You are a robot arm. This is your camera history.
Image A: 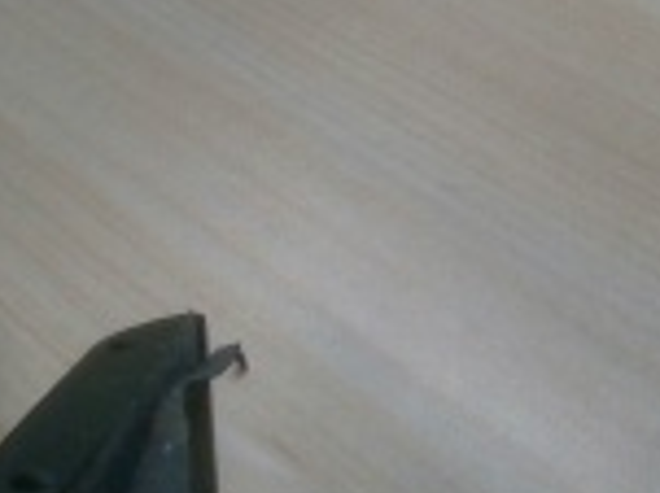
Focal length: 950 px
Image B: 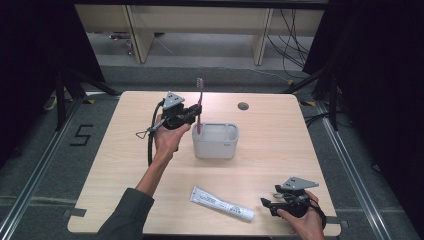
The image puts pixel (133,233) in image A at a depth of one hundred fifty-seven millimetres.
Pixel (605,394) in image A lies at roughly one hundred twenty-nine millimetres from the camera.
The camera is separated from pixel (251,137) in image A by one hundred sixty-three millimetres.
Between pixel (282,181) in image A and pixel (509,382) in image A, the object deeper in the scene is pixel (282,181) in image A.
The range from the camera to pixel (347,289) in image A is one hundred forty-four millimetres.
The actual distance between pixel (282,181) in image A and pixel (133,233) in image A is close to twenty-five millimetres.
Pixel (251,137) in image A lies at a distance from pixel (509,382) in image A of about sixty-two millimetres.
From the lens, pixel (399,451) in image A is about one hundred thirty millimetres away.
